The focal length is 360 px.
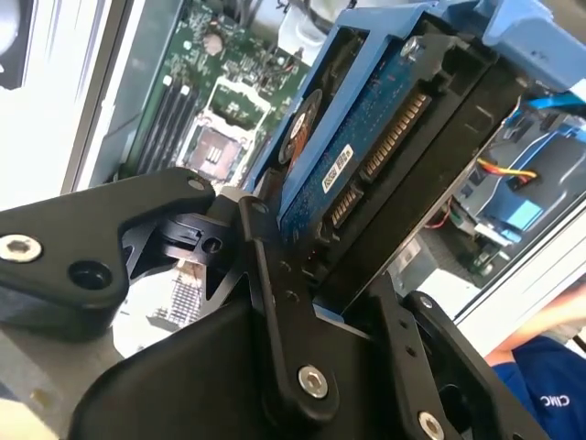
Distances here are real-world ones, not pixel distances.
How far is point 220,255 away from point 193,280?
0.494m

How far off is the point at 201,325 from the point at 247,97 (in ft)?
1.255

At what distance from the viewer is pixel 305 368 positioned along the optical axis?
6.5cm

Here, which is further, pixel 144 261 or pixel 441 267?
pixel 441 267

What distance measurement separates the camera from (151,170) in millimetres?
456

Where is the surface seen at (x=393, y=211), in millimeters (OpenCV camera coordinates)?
(25, -3, 92)

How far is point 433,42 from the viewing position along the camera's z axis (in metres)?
0.084

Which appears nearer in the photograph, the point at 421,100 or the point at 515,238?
the point at 421,100

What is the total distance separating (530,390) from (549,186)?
671 millimetres

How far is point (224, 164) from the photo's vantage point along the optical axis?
455 mm

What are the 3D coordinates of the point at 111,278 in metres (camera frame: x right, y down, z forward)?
(-0.033, 0.010, 0.065)

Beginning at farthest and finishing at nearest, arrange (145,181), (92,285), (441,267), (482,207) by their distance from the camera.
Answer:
1. (441,267)
2. (482,207)
3. (145,181)
4. (92,285)

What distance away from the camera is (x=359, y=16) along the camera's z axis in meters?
0.134

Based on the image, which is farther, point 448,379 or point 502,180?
point 502,180

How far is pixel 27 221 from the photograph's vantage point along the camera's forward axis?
6.6 centimetres

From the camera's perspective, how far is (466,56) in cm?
7.7

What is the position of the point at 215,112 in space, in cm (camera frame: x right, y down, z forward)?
(-9.1, -13.0, 42.2)

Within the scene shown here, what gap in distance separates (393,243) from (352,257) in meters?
0.012

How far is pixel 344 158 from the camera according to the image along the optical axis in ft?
0.336

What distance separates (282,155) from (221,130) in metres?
0.294

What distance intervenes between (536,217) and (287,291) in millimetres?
354

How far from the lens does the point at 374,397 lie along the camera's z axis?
77mm

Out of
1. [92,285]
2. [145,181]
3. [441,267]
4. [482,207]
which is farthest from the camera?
[441,267]
